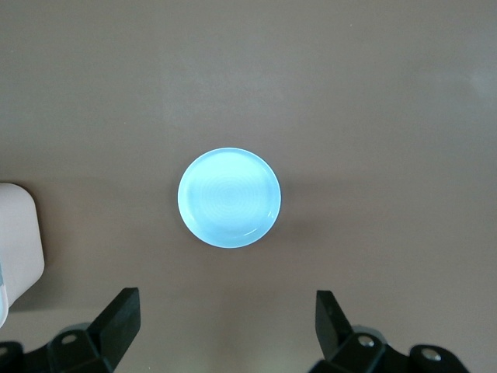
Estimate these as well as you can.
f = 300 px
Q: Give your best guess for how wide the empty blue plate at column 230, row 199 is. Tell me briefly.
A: It measures about 7 inches.
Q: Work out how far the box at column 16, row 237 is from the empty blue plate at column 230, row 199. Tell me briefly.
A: approx 14 inches
